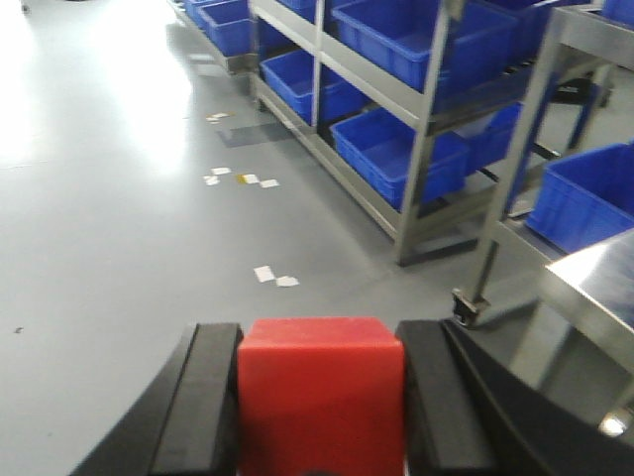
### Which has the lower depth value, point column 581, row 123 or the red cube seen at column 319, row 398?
red cube seen at column 319, row 398

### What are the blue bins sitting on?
metal shelves

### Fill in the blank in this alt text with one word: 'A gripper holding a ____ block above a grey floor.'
red

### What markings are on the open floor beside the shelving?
There are a few small white and yellowish patches on the grey floor.

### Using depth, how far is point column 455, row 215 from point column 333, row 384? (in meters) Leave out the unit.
1.57

